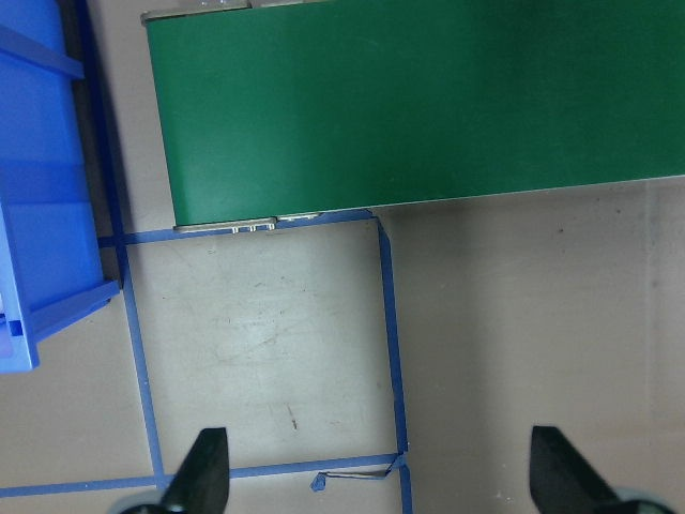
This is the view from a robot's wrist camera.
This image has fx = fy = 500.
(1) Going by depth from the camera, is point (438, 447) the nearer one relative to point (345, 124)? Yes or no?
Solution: no
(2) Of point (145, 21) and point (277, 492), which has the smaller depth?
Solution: point (145, 21)
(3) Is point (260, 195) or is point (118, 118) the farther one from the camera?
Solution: point (118, 118)
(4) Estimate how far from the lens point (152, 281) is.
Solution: 45.7 cm
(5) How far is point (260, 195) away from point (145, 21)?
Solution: 14.7 cm
